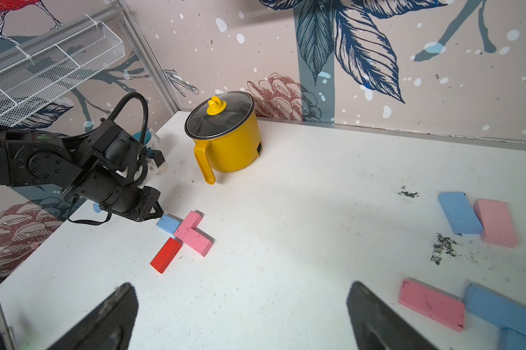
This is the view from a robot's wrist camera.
Query: Is the yellow pot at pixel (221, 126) on the gripper's line, within 4.1 cm?
Result: no
Query: how far till the fingertips are even with the pink block at pixel (419, 298)
Reply in plain English.
Result: Looks like 11.4 cm.
Query: How should I move, left or right, to get my gripper in line with the light blue block at pixel (463, 220)? Reply in plain English.
Result: Right, no doubt.
Query: How far does the TCP still need to travel forward to reach the level of the yellow pot? Reply in plain English.
Result: The yellow pot: 38.4 cm.
Query: Which vertical adjustment, up or down in the camera picture, aims the jaws straight at the pink block at pixel (419, 298)? Reply in plain English.
Result: Needs to go down.
Query: Relative to the gripper, how far over to the left or right is the pink block at pixel (419, 298)? Reply in plain English.
Result: It's 22.3 cm to the right.
